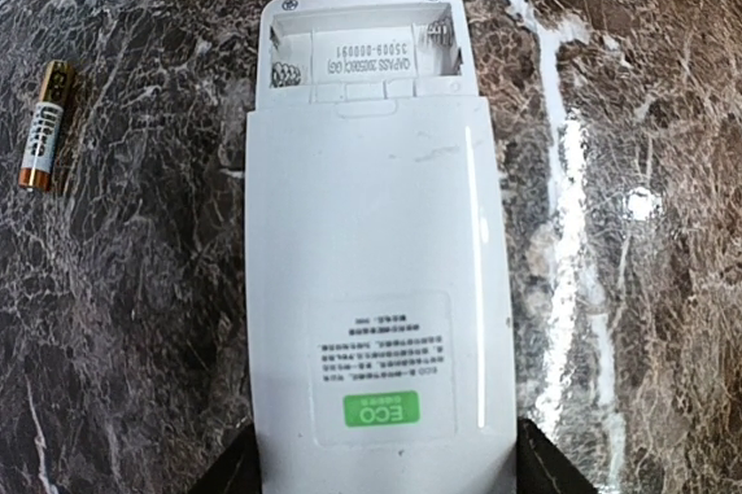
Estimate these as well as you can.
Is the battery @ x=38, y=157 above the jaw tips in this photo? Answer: yes
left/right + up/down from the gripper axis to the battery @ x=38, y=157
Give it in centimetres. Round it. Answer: left by 11; up by 6
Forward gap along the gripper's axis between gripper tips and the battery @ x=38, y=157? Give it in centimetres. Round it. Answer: 4
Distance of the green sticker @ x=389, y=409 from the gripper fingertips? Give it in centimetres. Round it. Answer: 2
